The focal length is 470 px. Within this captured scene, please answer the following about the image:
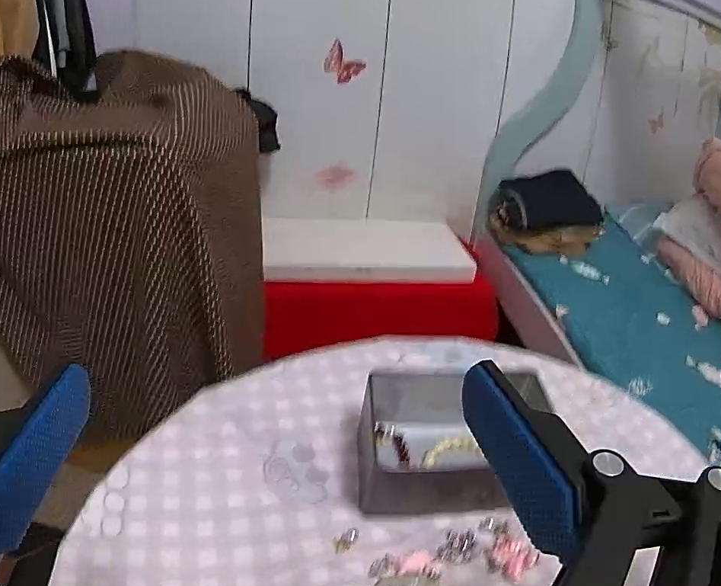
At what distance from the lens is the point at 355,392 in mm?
430

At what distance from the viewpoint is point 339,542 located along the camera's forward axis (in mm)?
299

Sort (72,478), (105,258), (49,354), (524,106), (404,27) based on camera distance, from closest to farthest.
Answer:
(105,258) → (49,354) → (72,478) → (404,27) → (524,106)

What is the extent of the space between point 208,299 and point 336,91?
0.854 metres

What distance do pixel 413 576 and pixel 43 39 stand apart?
118.1 centimetres

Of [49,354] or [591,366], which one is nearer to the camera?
[49,354]

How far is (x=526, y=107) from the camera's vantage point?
1.368 metres

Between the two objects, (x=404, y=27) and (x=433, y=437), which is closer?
(x=433, y=437)

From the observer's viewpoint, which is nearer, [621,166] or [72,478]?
[72,478]

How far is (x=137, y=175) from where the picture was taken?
0.583m

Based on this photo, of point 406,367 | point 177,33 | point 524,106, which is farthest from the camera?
point 524,106

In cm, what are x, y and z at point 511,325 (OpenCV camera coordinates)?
(46.7, 10.6, 139.5)

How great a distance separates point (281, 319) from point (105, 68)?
2.751 feet

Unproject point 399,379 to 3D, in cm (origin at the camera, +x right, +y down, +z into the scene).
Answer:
(3.2, 6.8, 36.4)

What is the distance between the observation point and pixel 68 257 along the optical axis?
647mm

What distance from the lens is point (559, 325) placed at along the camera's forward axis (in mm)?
1073

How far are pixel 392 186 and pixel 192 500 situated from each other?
1.278 meters

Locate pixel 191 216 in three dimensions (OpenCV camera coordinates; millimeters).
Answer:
(-242, -108, 634)

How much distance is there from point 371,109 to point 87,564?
1.327 meters

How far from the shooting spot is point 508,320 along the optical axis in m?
1.397

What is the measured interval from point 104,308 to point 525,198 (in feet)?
3.718

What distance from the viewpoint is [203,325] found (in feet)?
2.418

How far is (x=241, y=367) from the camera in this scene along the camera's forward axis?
3.256ft
